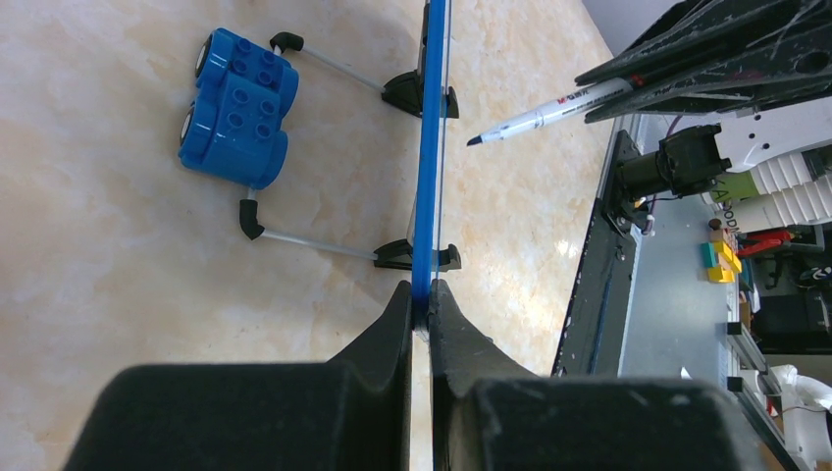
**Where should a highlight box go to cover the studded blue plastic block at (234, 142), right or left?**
left

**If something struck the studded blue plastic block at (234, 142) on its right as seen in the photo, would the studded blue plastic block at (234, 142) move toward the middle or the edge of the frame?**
the edge

